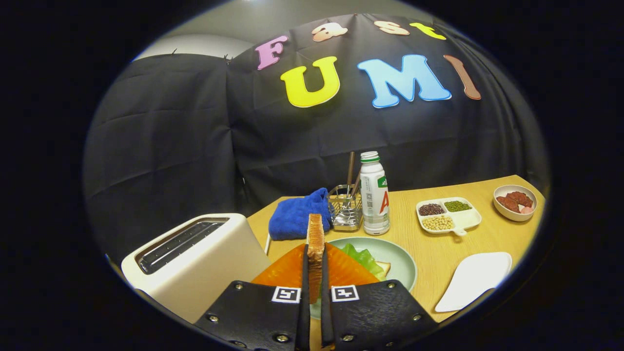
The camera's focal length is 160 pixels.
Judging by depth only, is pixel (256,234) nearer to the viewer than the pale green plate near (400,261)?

No.

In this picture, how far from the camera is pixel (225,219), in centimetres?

16 cm.

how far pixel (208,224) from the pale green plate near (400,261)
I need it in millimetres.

281 mm.

